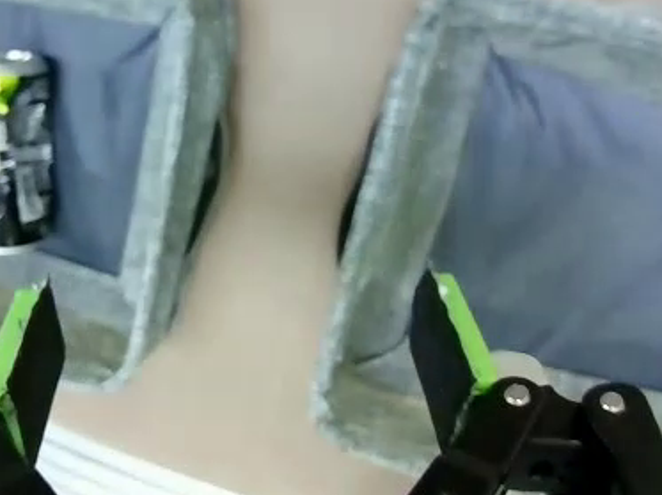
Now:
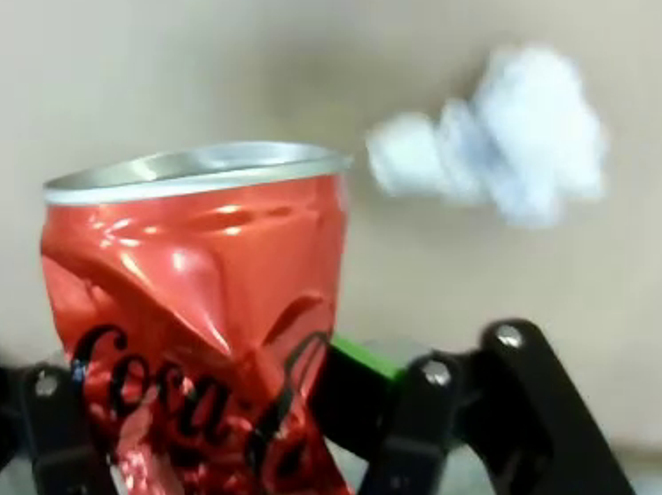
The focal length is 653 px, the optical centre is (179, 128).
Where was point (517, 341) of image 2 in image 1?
on the gripper
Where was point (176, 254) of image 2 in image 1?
out of view
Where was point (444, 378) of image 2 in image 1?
on the gripper
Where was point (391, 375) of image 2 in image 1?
on the gripper
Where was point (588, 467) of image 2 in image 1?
on the gripper
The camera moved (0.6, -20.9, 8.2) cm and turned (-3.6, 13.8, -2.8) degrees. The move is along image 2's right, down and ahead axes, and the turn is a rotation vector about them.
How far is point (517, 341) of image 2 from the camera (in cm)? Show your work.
In image 1: it moves with the camera, so can't triangulate
Depth ≈ 10.2 cm
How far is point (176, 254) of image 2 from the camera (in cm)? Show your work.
In image 1: out of view, so can't triangulate
Depth ≈ 9.8 cm
